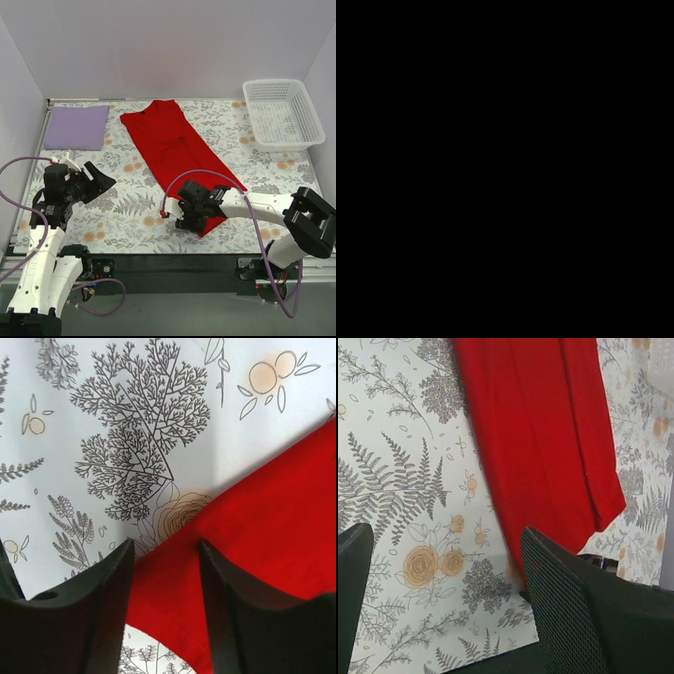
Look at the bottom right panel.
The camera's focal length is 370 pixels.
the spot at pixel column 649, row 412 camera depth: 70.2 centimeters
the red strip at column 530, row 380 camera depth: 42.7 centimeters
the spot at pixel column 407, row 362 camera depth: 30.3 centimeters
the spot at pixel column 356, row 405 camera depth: 27.3 centimeters
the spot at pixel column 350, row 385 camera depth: 26.7 centimeters
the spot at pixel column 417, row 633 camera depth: 35.2 centimeters
